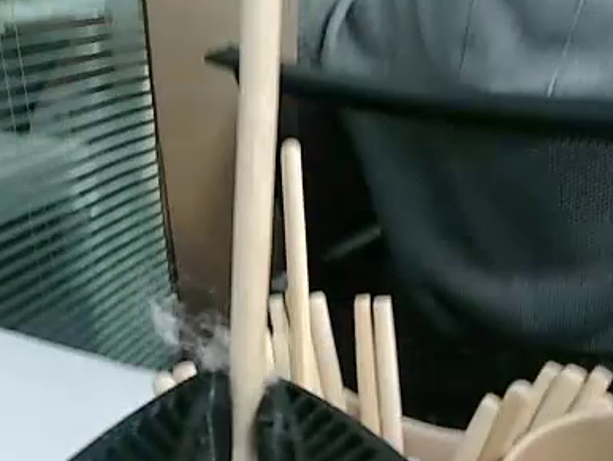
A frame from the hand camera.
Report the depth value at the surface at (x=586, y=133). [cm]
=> Around 55.1 centimeters.
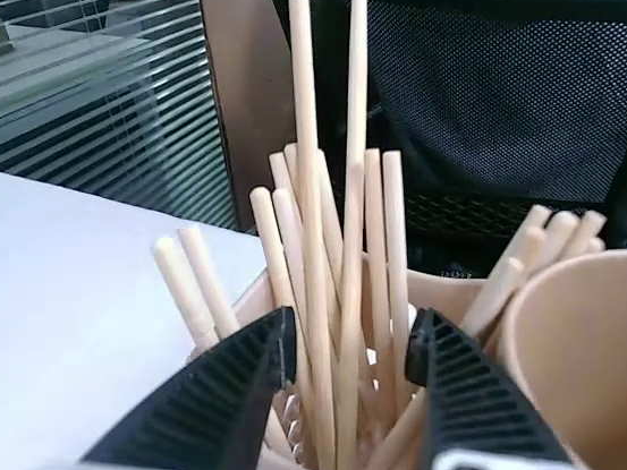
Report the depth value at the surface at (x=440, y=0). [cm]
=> Around 50.4 centimeters.
